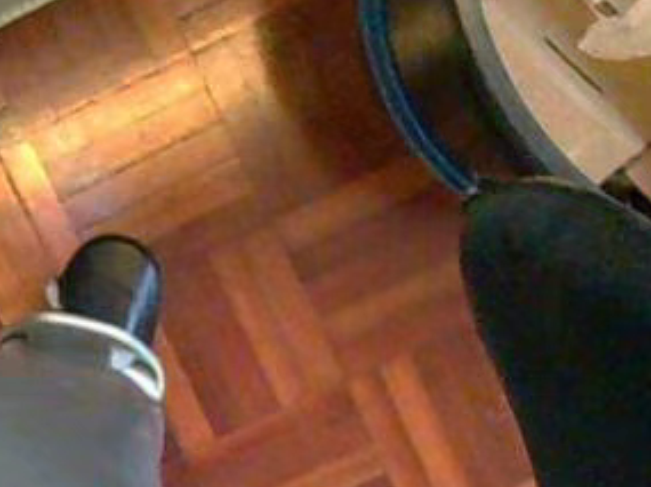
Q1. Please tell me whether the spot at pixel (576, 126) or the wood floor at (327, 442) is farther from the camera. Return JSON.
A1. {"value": "wood floor at (327, 442)"}

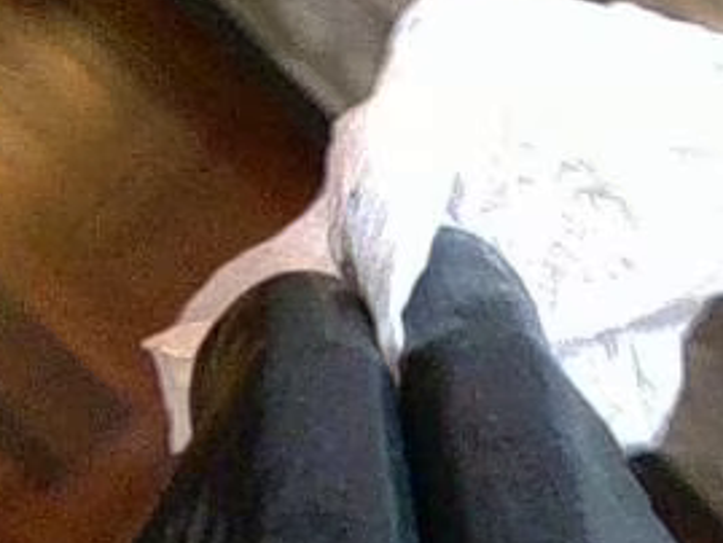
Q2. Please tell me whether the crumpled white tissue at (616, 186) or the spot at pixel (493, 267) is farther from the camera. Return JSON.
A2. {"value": "crumpled white tissue at (616, 186)"}

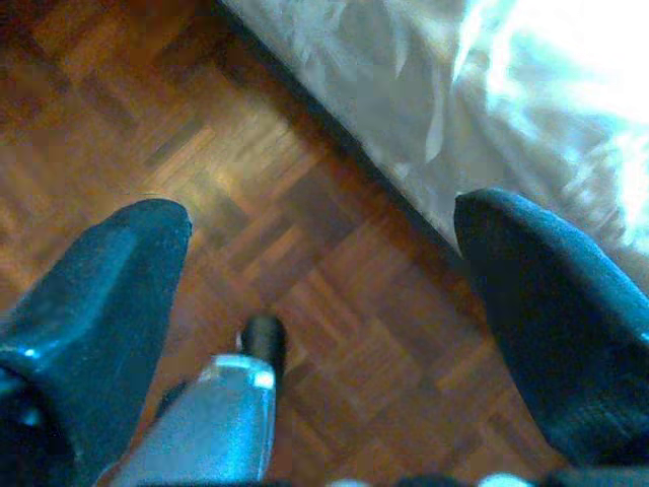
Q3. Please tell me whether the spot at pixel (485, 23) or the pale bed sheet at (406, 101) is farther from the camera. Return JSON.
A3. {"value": "pale bed sheet at (406, 101)"}

